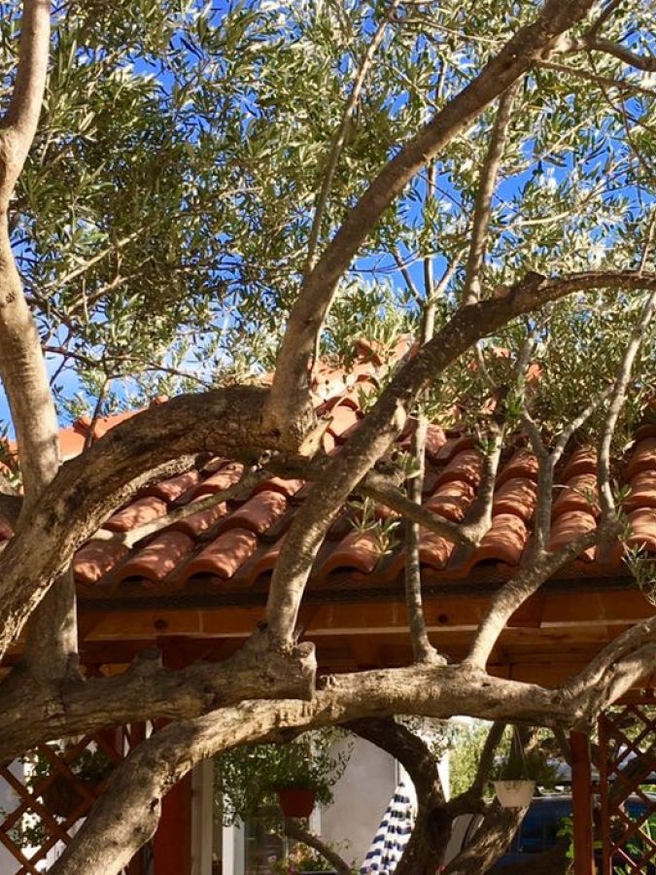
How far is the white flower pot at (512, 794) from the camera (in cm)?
904.7
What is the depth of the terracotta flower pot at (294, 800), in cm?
1117.2
